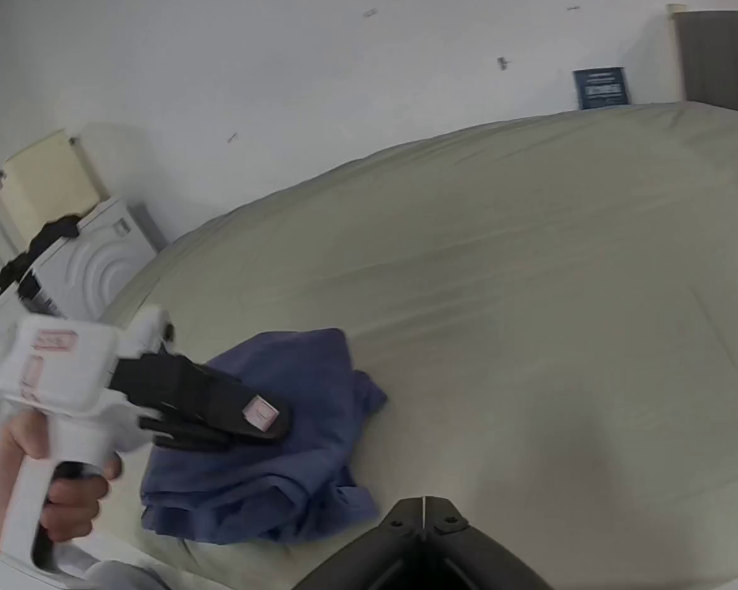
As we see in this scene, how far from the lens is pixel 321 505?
0.207 meters

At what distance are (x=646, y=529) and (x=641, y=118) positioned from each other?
880mm

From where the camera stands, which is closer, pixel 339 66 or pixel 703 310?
pixel 703 310

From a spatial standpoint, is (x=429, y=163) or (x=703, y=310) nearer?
(x=703, y=310)

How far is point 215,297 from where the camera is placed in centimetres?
61.7

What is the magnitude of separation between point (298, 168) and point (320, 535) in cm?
129.5

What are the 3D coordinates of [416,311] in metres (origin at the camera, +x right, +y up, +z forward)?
(0.046, -0.015, 0.345)

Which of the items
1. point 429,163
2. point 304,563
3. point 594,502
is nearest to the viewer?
point 594,502

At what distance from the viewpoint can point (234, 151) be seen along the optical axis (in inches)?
51.35

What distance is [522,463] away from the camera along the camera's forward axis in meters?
0.188

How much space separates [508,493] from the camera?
0.176 m

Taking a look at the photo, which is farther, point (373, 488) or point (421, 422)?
point (421, 422)

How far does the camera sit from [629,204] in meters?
0.355

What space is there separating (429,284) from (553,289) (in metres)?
0.130

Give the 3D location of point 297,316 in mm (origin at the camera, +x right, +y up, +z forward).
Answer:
(-87, -25, 430)

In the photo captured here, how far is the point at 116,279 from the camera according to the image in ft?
4.207

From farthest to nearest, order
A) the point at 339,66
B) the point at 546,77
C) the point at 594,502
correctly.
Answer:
the point at 339,66, the point at 546,77, the point at 594,502

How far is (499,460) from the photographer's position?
196 millimetres

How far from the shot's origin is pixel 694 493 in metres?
0.119

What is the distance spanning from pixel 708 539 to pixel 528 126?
915 millimetres

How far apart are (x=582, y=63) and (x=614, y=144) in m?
0.617

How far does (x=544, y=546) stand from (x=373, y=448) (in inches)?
5.36

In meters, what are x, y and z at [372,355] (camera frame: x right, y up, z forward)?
(0.003, -0.054, 0.320)
